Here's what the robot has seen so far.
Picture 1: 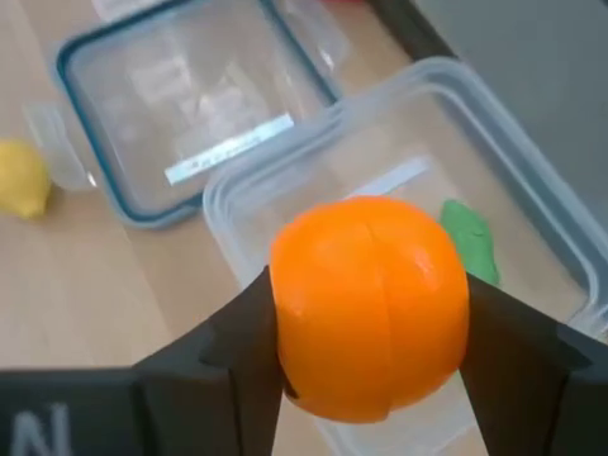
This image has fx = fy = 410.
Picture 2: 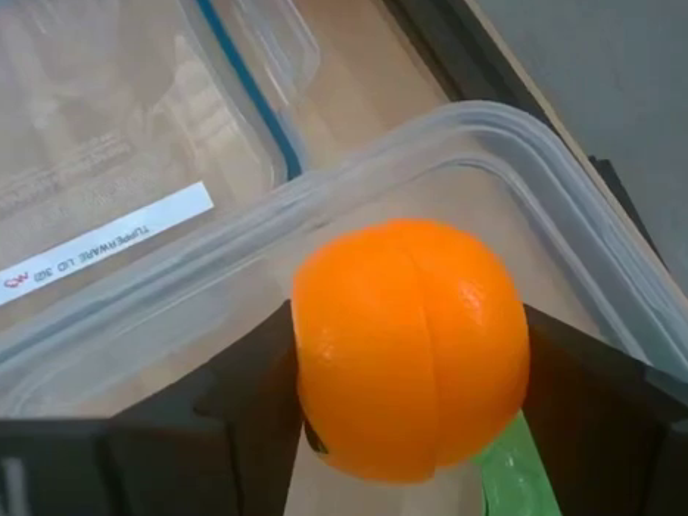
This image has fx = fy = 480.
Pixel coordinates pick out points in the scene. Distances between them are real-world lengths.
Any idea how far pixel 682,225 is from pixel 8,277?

1144 millimeters

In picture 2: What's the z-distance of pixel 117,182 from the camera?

190 millimeters

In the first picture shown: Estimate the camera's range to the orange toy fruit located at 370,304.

80 millimeters

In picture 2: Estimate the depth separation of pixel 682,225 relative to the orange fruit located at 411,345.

882 millimeters

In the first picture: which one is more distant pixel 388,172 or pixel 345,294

Pixel 388,172

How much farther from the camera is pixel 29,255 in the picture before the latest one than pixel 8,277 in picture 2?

103 millimeters

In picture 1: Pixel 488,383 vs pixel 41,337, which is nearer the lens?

Pixel 488,383

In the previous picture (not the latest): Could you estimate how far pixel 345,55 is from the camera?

307 millimeters

